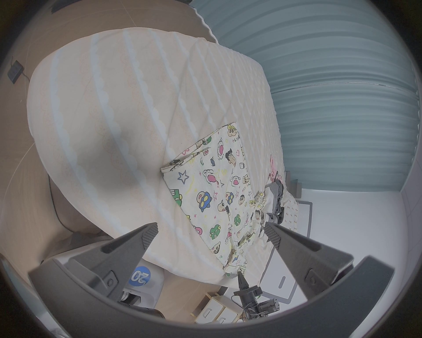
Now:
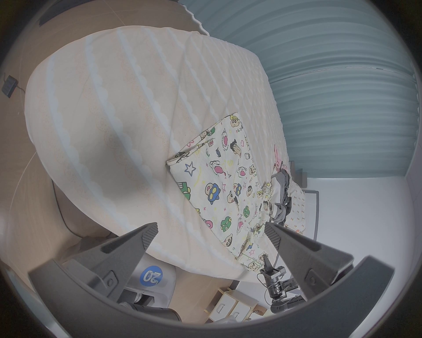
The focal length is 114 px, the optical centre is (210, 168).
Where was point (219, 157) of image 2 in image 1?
[213, 166]
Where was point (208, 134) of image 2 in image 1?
[203, 143]
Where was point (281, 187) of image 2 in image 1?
[274, 197]
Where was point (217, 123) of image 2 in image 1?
[214, 133]
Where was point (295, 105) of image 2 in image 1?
[295, 116]
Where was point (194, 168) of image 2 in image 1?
[187, 176]
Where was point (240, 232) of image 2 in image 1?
[229, 241]
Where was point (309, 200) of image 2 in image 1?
[302, 210]
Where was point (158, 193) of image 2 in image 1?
[151, 199]
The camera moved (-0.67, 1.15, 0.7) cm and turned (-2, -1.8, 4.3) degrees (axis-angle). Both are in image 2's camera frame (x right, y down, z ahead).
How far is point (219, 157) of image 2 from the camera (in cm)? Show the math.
Same point in image 1: (213, 166)
Lens distortion: small
With the camera's turn undone = (213, 166) rotated by (2, 1.8, -4.3) degrees = (216, 162)
Shift in y = 162 - 157 = 5 px, too small to triangulate
Depth ≈ 28.5 cm
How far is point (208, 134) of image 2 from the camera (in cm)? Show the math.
Same point in image 1: (203, 143)
Lens distortion: small
With the camera's turn undone = (203, 143) rotated by (2, 1.8, -4.3) degrees = (205, 139)
Shift in y = 139 - 134 = 5 px, too small to triangulate
Depth ≈ 26.6 cm
